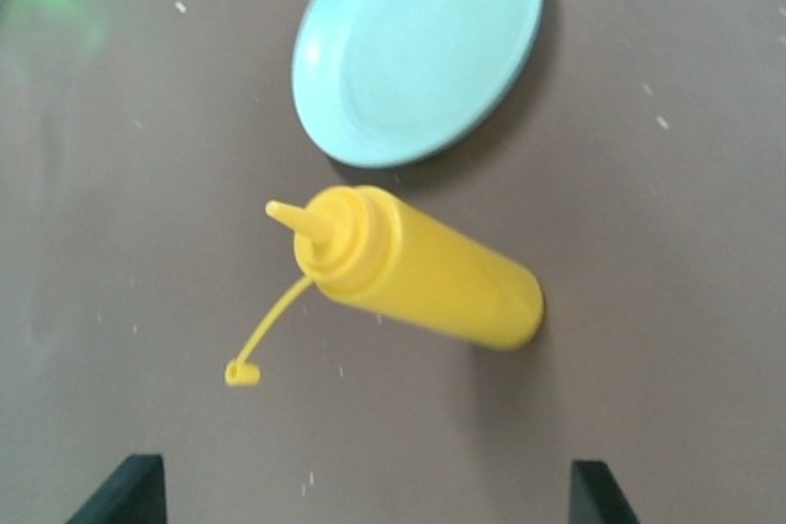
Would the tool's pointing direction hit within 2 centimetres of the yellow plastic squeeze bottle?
nope
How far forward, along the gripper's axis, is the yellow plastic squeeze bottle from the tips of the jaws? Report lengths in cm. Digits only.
9
